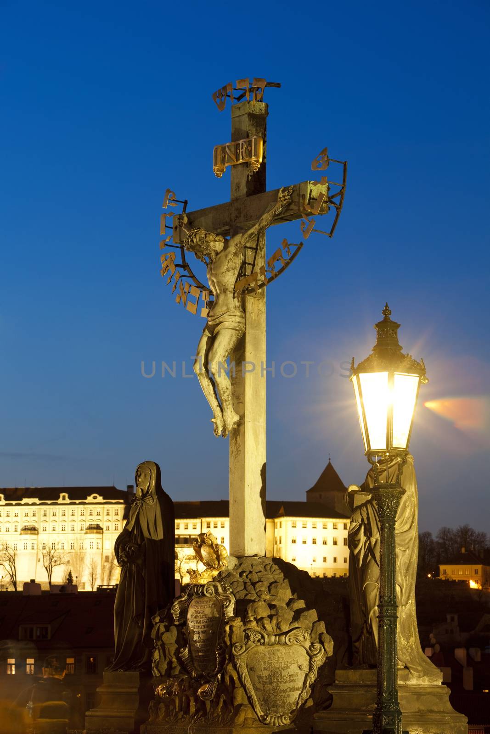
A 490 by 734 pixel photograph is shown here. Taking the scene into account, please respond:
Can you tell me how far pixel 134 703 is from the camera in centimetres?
1446

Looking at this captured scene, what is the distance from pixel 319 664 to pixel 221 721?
47.3 inches

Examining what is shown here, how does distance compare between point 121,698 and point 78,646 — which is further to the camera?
point 78,646

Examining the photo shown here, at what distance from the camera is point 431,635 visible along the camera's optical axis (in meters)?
37.2

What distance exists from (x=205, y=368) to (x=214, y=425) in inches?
27.9

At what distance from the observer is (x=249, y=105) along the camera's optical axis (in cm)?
1563

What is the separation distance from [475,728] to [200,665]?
14.6ft

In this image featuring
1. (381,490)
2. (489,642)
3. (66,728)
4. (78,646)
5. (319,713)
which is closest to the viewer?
(381,490)

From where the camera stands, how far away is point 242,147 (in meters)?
15.5

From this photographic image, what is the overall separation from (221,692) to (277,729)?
739mm

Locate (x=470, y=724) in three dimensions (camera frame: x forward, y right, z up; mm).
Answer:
(16891, 3103, -4920)

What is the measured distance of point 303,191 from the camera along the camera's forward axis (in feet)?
48.0

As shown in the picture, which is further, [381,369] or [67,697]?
[67,697]

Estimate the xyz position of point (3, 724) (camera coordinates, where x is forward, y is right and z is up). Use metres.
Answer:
(15.98, -3.15, -4.66)

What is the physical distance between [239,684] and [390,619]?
431 cm

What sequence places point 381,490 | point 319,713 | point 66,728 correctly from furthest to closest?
point 66,728
point 319,713
point 381,490

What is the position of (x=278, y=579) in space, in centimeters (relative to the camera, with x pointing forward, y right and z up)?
(1375, 37, -238)

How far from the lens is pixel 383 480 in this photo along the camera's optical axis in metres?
11.6

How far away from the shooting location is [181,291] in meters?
15.5

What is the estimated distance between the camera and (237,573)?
13.9 meters

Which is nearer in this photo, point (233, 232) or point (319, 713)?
point (319, 713)

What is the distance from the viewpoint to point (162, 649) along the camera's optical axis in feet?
45.4

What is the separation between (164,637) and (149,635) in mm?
1137
